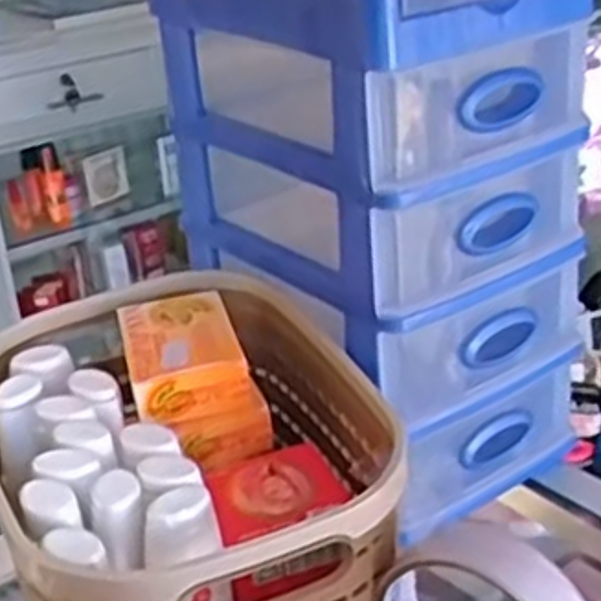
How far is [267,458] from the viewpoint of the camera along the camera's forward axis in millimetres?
486

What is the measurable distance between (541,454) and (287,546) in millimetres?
224

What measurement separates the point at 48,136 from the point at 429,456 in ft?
4.693

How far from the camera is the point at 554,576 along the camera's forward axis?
38.8 centimetres

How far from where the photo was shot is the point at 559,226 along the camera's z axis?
1.751ft

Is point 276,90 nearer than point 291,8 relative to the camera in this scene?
No

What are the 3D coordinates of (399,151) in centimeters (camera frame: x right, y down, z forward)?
(4.1, -6.2, 45.0)

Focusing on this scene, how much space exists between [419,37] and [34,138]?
1.445 metres

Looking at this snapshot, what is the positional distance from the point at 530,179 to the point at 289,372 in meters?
0.153

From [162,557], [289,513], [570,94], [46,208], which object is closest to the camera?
[162,557]

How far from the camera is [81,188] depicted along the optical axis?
1908mm

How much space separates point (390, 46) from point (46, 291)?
158.0 centimetres

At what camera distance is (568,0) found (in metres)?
0.494

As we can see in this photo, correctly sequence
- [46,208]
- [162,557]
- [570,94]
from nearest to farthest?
[162,557]
[570,94]
[46,208]

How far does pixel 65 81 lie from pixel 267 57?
1.324 metres

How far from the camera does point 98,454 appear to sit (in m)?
0.444

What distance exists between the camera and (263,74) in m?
0.517

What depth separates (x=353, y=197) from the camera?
0.463 metres

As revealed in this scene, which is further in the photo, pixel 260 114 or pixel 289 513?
pixel 260 114

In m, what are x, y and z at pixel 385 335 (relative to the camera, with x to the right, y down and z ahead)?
(0.037, 0.015, 0.476)

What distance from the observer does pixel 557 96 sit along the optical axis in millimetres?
511

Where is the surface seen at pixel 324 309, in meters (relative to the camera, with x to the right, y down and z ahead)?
(0.011, 0.004, 0.504)

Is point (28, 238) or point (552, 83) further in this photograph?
point (28, 238)
